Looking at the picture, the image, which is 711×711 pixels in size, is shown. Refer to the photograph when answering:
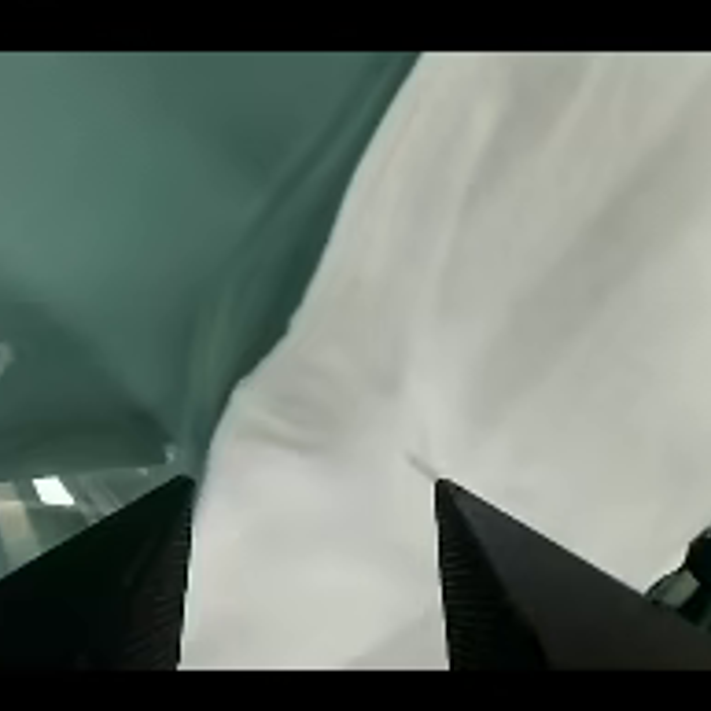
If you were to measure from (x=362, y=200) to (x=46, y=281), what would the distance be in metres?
0.066

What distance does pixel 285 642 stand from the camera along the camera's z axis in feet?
0.888

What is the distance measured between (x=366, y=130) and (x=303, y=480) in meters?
0.093

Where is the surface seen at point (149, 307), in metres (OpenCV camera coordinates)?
(-0.035, -0.008, 0.151)

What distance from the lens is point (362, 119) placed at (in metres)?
0.160

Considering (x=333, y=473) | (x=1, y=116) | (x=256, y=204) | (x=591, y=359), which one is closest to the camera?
(x=1, y=116)

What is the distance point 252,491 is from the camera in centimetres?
20.7

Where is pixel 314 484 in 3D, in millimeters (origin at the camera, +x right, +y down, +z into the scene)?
(-10, 33, 225)

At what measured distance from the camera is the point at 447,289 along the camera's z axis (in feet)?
0.702

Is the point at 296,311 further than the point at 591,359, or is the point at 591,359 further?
the point at 591,359

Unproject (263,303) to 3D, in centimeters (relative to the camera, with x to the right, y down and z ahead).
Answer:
(-1.8, -1.0, 17.1)

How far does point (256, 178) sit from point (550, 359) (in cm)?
15.4

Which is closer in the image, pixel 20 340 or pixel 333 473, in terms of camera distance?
pixel 20 340

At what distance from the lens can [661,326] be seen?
0.330 metres

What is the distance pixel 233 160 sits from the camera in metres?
0.145

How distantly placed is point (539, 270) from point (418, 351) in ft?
0.148

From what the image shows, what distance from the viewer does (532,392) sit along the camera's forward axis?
0.935 feet

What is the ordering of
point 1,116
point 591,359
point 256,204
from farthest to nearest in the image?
1. point 591,359
2. point 256,204
3. point 1,116

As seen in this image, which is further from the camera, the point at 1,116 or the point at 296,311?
the point at 296,311

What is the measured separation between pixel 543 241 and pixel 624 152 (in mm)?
32

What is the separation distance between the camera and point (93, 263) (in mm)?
138

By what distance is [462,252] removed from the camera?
0.686 feet
